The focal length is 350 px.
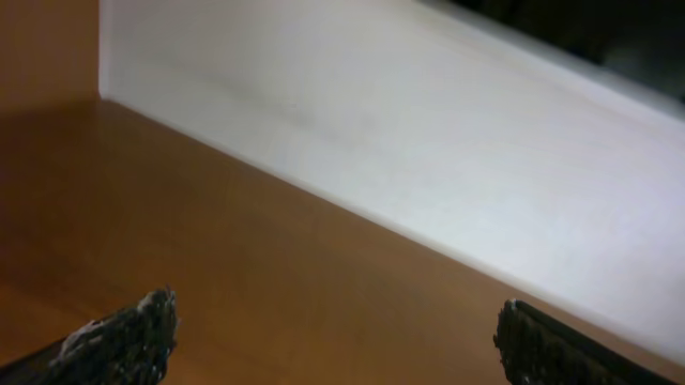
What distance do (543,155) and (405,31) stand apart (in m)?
0.314

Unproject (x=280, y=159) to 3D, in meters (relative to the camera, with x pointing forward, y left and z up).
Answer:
(0.691, 0.123, 0.067)

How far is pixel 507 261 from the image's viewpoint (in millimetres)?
687

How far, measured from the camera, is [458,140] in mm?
610

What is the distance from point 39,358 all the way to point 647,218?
2.613 feet

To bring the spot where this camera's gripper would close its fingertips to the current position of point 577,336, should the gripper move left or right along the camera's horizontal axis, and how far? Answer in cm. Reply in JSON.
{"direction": "right", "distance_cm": 5.0}

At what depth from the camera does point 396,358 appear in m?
0.415

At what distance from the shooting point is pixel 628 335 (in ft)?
2.252

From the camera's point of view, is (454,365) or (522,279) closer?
(454,365)

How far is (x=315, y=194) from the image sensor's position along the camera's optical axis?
0.674 meters

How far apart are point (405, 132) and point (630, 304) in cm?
56.2

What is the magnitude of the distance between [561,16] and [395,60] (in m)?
0.264

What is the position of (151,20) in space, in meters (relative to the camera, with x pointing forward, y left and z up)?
(0.629, 0.350, 0.316)

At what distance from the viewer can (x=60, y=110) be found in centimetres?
57.5

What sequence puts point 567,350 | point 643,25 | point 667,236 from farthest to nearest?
point 667,236 > point 643,25 > point 567,350

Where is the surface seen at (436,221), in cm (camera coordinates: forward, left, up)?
(68.1, -18.2, -5.5)

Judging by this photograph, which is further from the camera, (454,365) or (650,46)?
(650,46)

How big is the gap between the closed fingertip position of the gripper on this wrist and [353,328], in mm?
358

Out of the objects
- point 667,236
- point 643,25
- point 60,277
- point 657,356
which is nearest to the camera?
point 60,277

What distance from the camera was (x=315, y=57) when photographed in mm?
600

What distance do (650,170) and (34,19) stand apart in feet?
3.277

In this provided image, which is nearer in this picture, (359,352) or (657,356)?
(359,352)

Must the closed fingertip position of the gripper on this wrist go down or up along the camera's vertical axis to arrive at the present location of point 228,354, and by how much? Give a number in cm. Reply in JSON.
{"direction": "down", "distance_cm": 12.4}

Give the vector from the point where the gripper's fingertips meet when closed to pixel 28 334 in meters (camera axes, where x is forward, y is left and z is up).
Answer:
(0.192, 0.261, -0.084)

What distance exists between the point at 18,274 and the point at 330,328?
31.6 cm

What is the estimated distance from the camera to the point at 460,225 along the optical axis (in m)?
0.674

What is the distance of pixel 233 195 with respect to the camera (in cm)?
56.7
